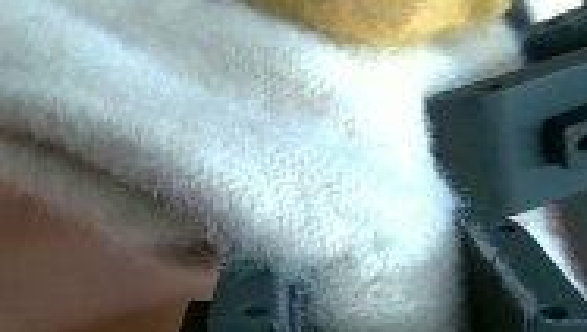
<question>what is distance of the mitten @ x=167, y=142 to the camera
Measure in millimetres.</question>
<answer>81 millimetres</answer>
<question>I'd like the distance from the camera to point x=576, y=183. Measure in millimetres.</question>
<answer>119 millimetres</answer>
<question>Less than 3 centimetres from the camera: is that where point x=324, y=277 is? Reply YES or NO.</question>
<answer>NO</answer>
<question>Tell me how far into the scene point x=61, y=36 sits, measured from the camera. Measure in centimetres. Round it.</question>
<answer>9 centimetres</answer>
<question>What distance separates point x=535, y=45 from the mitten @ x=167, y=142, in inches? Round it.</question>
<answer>3 inches</answer>
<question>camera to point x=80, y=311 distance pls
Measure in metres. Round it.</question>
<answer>0.17 metres</answer>
